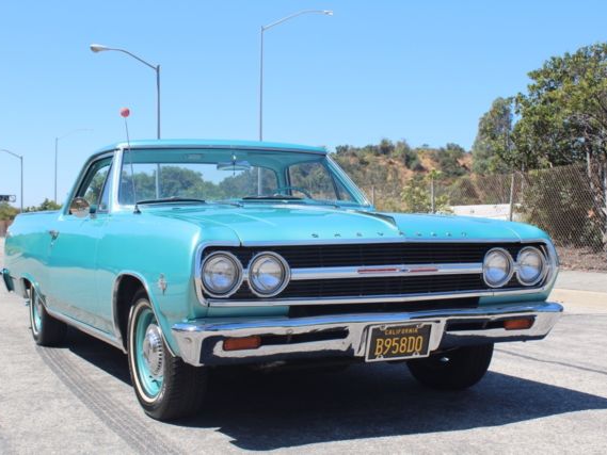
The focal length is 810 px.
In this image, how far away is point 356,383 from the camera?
18.5 feet

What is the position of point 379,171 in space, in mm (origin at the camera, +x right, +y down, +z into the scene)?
(5719, -4270, 61347)

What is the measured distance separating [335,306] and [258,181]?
6.44ft

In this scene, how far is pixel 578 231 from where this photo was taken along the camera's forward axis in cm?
1647

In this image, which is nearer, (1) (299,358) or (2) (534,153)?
(1) (299,358)

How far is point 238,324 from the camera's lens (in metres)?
3.84

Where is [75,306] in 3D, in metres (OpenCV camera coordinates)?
(-1.64, 0.57, 5.81)

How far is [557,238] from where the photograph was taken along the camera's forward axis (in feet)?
55.6

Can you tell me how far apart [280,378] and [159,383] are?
4.67 feet

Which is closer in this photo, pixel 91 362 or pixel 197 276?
pixel 197 276

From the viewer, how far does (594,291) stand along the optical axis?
38.5 ft

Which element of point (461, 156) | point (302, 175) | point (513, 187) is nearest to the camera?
point (302, 175)

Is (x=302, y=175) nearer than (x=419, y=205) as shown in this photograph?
Yes

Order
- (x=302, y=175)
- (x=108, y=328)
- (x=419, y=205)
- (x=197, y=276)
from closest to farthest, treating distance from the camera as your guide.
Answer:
(x=197, y=276) → (x=108, y=328) → (x=302, y=175) → (x=419, y=205)

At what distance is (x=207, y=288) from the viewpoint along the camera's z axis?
3882 millimetres

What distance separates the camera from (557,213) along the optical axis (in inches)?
662

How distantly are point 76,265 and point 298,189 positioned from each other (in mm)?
1694

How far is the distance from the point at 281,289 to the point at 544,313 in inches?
63.9

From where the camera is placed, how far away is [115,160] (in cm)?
571

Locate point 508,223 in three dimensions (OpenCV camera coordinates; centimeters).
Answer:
(120, -3, 478)

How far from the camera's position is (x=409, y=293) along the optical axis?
4289 millimetres

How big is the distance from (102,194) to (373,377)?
235 centimetres

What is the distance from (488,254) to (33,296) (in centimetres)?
461
